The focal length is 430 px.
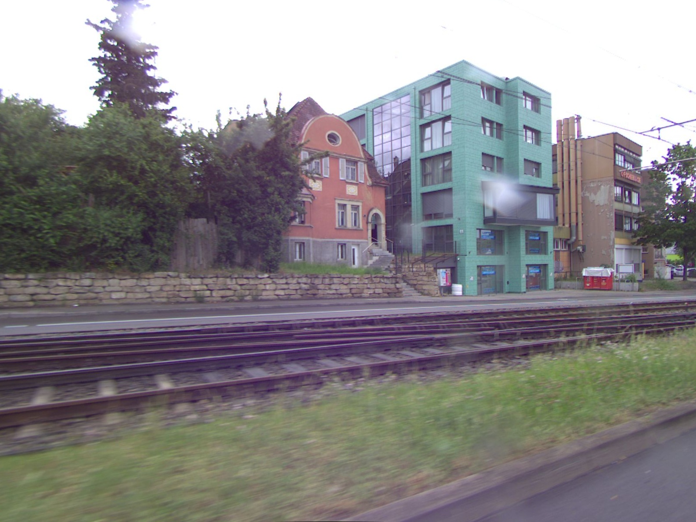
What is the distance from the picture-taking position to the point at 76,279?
1673cm

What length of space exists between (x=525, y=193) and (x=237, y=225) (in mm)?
26741

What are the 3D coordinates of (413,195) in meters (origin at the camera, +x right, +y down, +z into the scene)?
(5.77, -5.56, 38.18)

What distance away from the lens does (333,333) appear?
342 inches

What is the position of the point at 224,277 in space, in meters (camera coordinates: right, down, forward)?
(-5.82, 0.74, 19.95)

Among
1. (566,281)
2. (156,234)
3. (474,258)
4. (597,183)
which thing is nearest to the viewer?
(156,234)

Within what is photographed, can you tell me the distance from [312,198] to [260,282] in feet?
34.4

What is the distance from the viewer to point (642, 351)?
5962 mm

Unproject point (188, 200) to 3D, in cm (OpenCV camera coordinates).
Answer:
(-748, -271, 1985)

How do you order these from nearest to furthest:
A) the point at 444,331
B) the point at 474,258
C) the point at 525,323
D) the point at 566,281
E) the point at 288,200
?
the point at 444,331 → the point at 525,323 → the point at 288,200 → the point at 474,258 → the point at 566,281

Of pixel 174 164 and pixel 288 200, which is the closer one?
pixel 174 164

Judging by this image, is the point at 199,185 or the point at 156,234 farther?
the point at 199,185

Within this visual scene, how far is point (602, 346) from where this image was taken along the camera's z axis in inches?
285

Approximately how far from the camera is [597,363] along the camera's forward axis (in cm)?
595

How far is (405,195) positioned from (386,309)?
99.7 ft

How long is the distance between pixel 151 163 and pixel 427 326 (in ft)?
46.8

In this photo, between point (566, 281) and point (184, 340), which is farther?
point (566, 281)

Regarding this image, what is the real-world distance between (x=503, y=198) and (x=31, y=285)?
32634 millimetres

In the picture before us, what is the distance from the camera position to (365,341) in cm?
767

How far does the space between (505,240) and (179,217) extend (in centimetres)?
2899

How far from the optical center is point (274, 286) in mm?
21230

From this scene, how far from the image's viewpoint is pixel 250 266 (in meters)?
21.7

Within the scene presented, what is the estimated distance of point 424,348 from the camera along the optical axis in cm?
810
